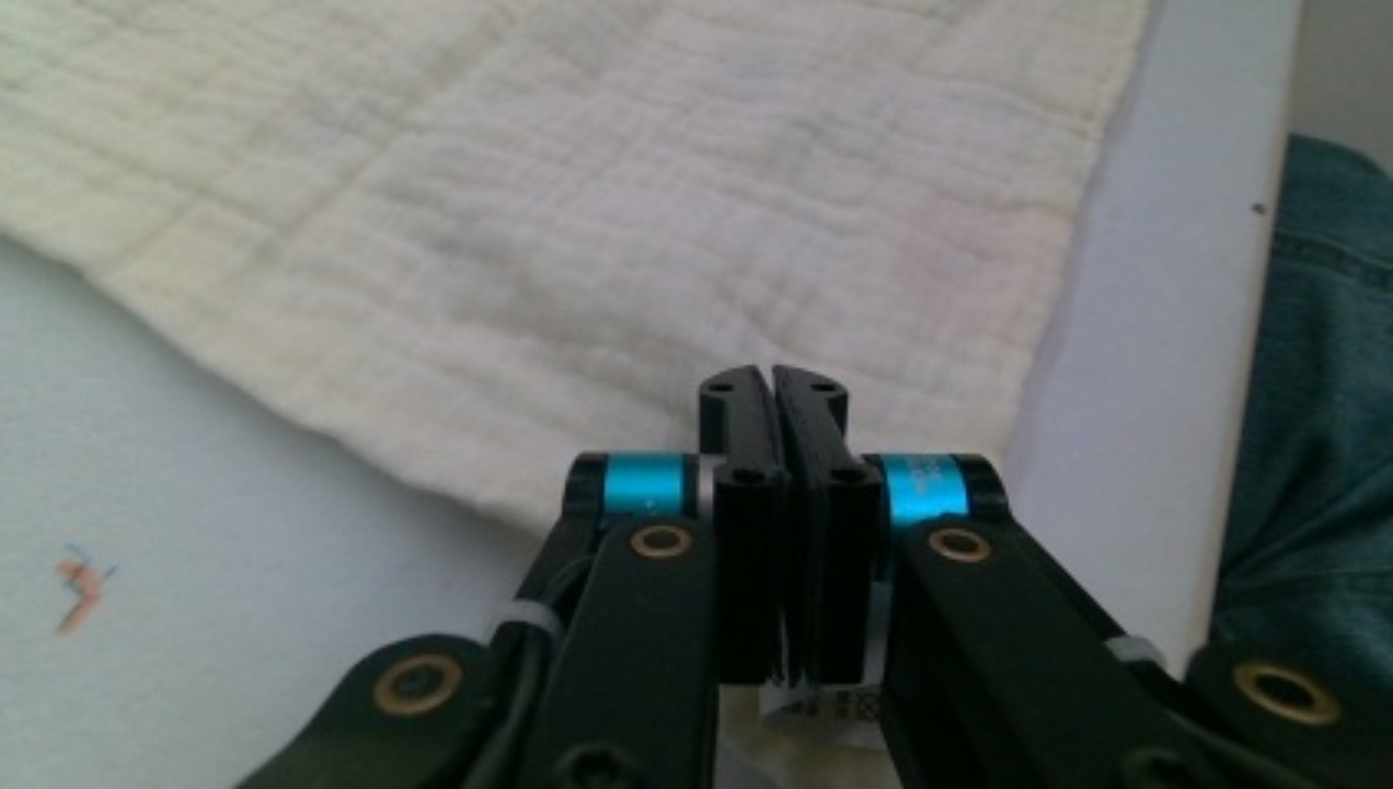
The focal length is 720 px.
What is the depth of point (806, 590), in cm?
8.0
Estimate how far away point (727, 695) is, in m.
0.09
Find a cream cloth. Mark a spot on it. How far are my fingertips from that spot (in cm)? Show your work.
Where the fingertips would meet: pixel (757, 441), depth ≈ 11.4 cm
Cream cloth: pixel (471, 215), depth ≈ 14.3 cm
Forward = object depth − fingertip depth = 14.3 − 11.4 = 2.9 cm
Right of the fingertips ≈ -5.5 cm
Down from the fingertips ≈ -4.4 cm
Total distance = √(forward² + right² + down²) = √(2.9² + (-5.5)² + (-4.4)²) = 7.6 cm
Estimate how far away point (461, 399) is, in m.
0.12
